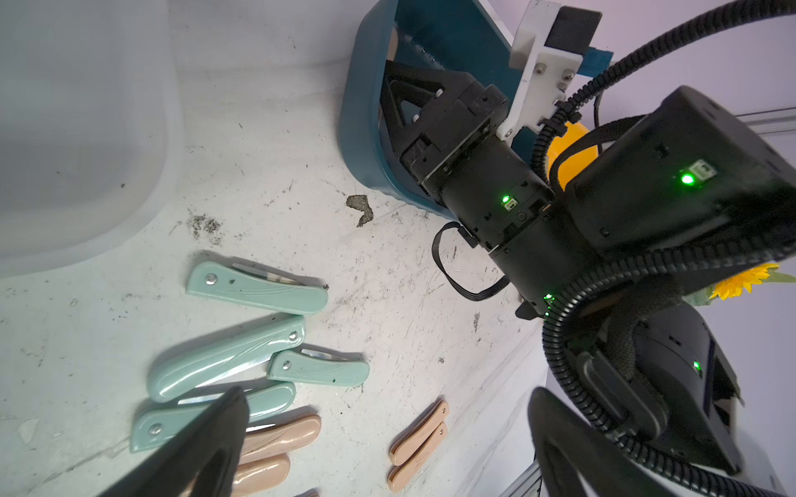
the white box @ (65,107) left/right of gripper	left
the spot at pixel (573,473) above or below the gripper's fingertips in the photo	below
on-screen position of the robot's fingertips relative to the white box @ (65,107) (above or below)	below
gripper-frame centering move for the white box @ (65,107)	left 158 mm and up 83 mm
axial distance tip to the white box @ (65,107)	87 mm
